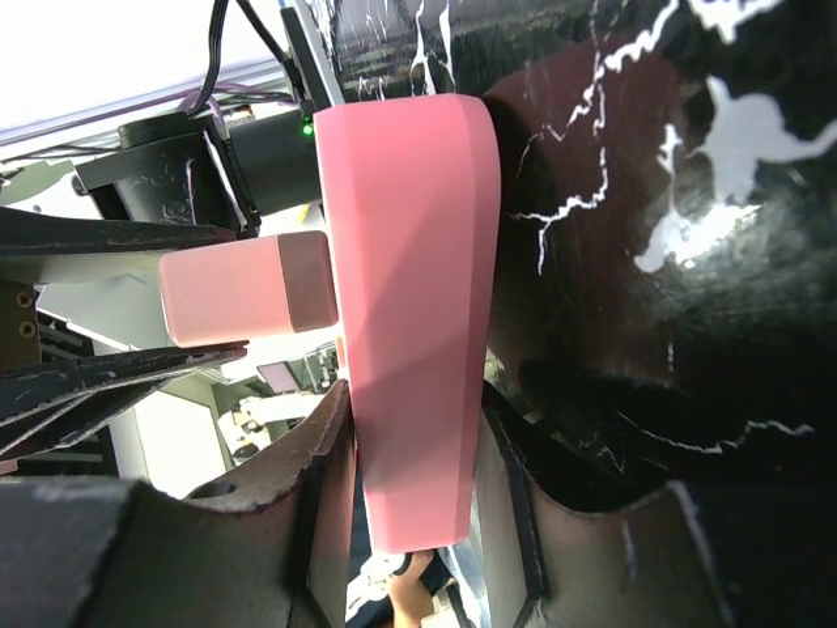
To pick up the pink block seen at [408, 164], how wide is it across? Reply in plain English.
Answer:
Best guess: 2.8 cm.
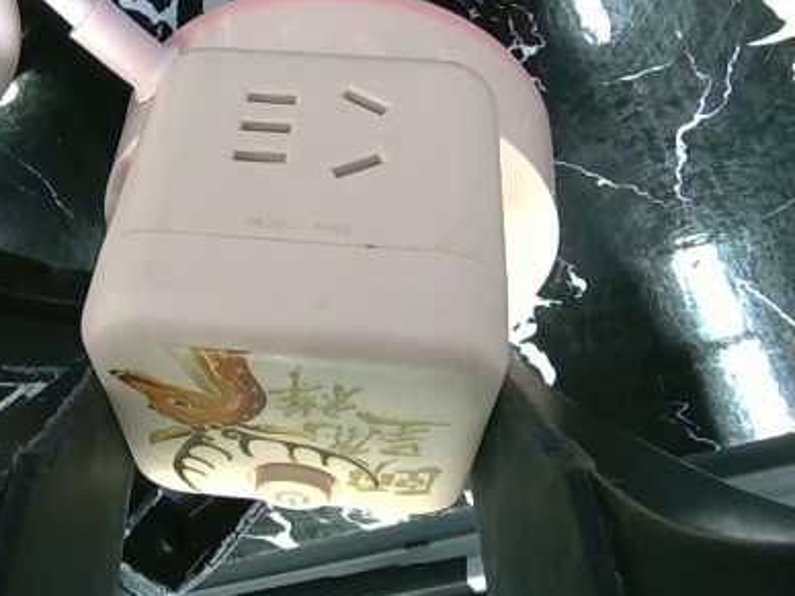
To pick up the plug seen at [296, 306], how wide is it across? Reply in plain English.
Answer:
Best guess: 5.6 cm.
